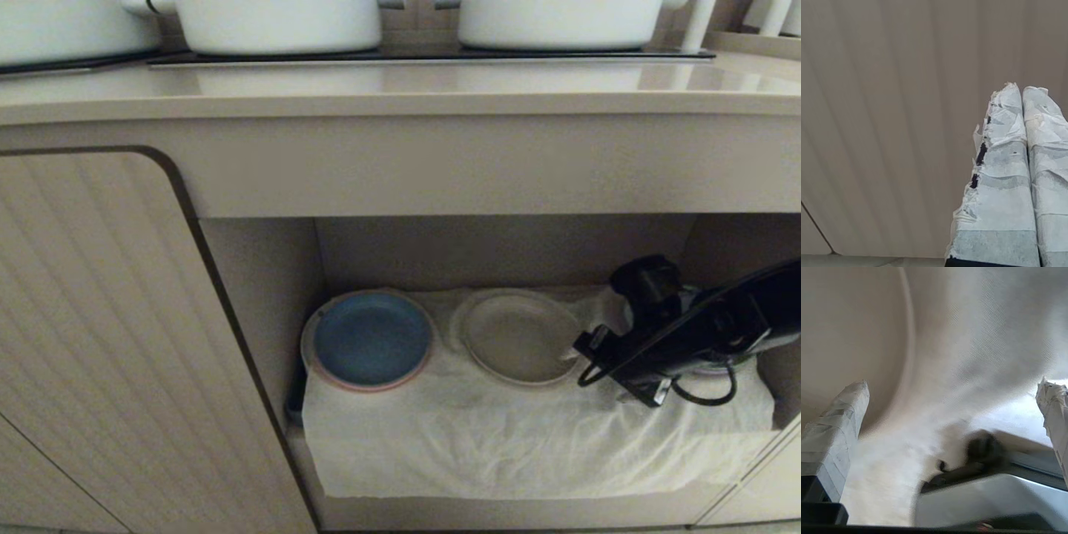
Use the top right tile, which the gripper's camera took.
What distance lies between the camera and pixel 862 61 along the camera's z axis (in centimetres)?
38.8

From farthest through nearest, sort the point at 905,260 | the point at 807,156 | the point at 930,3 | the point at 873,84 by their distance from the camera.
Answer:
the point at 905,260 > the point at 807,156 > the point at 873,84 > the point at 930,3

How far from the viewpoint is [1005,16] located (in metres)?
0.329

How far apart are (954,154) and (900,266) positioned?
37.2cm

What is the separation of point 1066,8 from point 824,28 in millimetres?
226

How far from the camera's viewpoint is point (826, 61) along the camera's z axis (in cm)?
39.5

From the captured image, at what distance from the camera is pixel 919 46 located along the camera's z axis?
0.366 metres

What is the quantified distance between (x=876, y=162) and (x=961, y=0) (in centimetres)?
25.7

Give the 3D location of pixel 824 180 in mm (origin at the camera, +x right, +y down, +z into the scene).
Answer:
(-150, 66, 551)

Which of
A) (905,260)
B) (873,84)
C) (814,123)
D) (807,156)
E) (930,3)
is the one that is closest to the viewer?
(930,3)

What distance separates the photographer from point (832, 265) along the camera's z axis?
0.777 meters

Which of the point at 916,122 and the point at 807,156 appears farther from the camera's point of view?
the point at 807,156

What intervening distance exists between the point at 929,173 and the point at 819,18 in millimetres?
243

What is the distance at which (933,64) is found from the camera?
378 mm

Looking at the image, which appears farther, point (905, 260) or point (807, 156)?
point (905, 260)

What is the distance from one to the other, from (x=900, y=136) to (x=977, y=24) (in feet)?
0.585

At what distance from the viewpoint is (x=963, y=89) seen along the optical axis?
0.397 metres

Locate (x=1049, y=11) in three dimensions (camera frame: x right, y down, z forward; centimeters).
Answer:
(10.4, -11.0, 32.0)

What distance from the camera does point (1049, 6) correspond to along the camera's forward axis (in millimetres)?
317

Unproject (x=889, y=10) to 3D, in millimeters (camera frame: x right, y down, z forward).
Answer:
(-39, -112, 342)

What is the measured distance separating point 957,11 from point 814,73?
0.558 feet

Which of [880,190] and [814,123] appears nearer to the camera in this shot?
[814,123]

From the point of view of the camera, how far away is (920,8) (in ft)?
1.104
